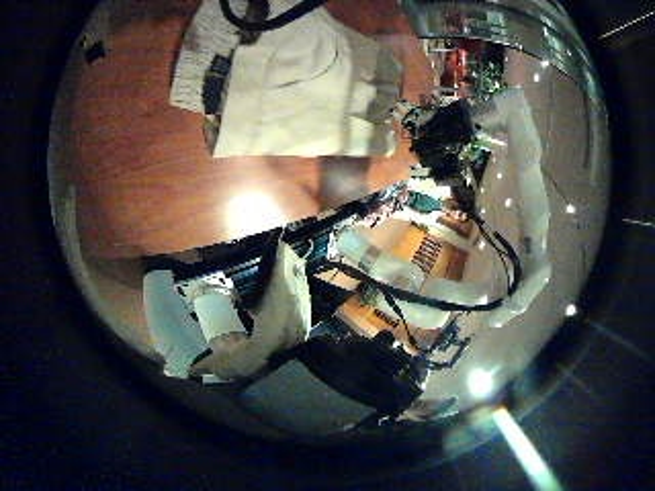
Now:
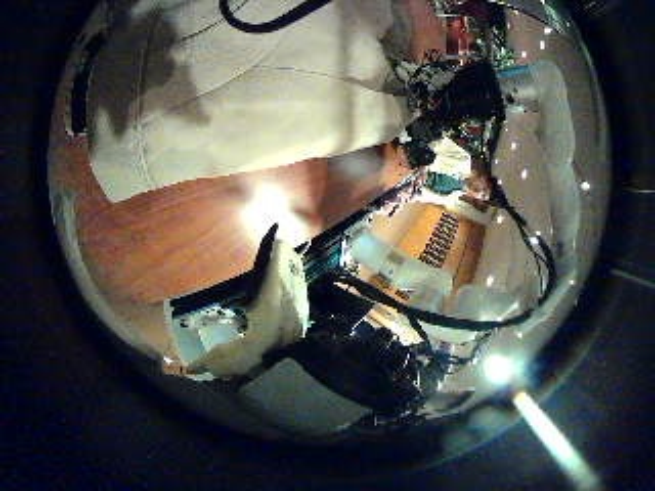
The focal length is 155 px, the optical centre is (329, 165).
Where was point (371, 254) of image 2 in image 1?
[354, 247]
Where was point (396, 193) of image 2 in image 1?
[378, 205]
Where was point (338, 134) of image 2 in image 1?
[342, 142]
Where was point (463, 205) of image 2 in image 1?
[444, 230]
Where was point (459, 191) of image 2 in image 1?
[439, 211]
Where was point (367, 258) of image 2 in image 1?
[351, 252]
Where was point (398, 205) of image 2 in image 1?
[379, 218]
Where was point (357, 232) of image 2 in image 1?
[343, 228]
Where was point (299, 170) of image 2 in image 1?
[315, 162]
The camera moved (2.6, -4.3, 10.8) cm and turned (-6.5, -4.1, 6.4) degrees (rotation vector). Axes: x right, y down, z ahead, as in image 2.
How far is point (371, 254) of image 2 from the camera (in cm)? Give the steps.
Same point in image 1: (354, 247)
Lens distortion: too large to triangulate
Estimated depth ~ 38.3 cm
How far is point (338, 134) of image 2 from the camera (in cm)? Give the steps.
Same point in image 1: (342, 142)
Lens distortion: small
Without the rotation = (342, 142) rotated by (6.5, 4.1, -6.4) degrees = (350, 121)
Disparity in y = 121 - 134 = -13 px
Pixels from centre = 121 - 165 = -44 px
Depth = (focal length * move down - pixels from centre * move ahead) / disparity = (155 * (-4.3) - (-44) * 10.8) / (-13) = (-666.5 - (-475.2)) / (-13) = -191.3 / (-13) = 14.7 cm
